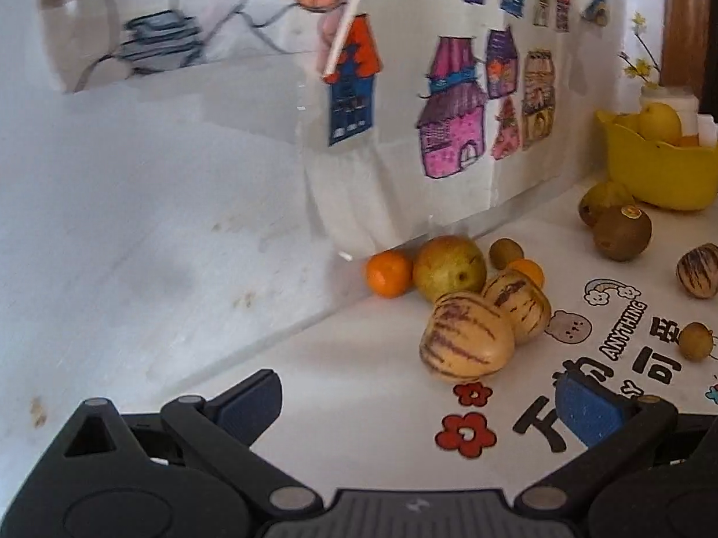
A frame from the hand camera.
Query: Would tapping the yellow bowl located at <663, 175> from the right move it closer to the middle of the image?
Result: yes
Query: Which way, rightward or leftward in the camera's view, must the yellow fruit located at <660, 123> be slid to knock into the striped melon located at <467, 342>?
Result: leftward
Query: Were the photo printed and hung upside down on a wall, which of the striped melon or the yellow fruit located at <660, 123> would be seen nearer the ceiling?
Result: the striped melon
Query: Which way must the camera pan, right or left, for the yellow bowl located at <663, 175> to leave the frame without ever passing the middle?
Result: left
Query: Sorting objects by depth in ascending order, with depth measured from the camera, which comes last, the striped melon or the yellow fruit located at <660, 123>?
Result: the yellow fruit
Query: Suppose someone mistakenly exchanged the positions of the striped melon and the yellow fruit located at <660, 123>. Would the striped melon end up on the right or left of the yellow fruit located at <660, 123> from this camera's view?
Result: right
